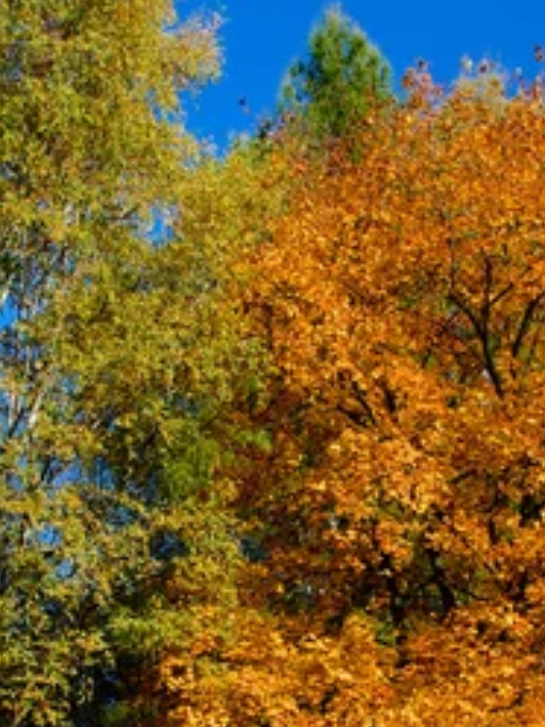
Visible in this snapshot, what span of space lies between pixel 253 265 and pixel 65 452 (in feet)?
10.7

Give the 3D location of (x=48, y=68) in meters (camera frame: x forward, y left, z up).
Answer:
(19.85, 2.98, 3.90)

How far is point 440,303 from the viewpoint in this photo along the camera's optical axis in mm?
16593

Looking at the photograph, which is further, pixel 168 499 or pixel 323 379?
pixel 168 499

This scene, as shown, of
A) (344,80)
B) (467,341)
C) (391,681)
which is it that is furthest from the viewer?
(344,80)

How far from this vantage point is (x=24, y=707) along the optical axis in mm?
16731

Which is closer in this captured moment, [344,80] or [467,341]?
[467,341]

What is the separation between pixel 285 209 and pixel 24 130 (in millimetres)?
4194

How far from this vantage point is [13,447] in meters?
16.8

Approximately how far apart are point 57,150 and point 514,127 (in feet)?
20.5

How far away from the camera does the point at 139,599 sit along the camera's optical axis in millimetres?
19601

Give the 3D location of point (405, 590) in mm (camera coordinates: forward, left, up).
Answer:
(15767, -1483, -2521)

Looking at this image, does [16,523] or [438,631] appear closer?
[438,631]

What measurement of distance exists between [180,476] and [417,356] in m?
5.60

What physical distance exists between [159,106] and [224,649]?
915 centimetres

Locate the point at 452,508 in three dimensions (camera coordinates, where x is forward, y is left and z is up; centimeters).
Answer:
(1459, -185, -148)

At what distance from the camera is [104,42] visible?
19166 mm

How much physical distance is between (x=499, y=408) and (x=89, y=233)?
6.28 m

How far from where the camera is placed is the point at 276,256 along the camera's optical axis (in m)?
15.4

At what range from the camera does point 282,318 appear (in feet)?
52.5

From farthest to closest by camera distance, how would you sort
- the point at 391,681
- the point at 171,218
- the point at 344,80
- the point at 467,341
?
the point at 344,80 → the point at 171,218 → the point at 467,341 → the point at 391,681

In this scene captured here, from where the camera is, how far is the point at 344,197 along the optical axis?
16.8 m

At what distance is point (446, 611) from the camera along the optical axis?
15196 mm
